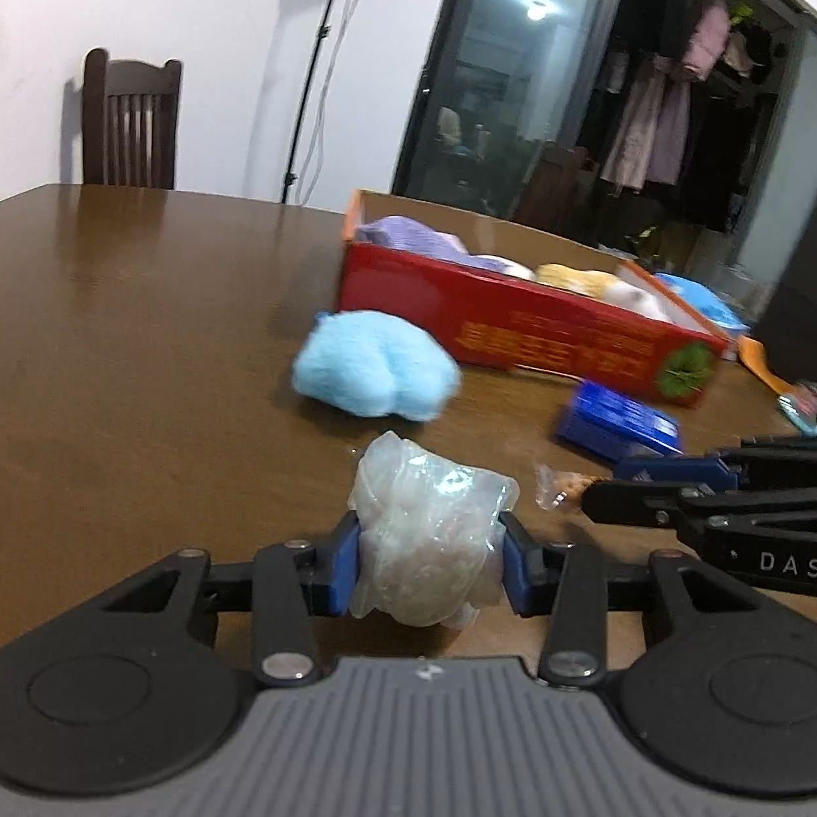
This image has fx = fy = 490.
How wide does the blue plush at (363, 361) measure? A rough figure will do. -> My estimate is 8 cm.
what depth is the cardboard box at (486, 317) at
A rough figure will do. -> Around 32 cm.
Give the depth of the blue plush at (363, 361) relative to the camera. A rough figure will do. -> Around 24 cm.
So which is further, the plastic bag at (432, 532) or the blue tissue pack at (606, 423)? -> The blue tissue pack is more distant.
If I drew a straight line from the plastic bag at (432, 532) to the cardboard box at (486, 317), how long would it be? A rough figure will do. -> Close to 21 cm.
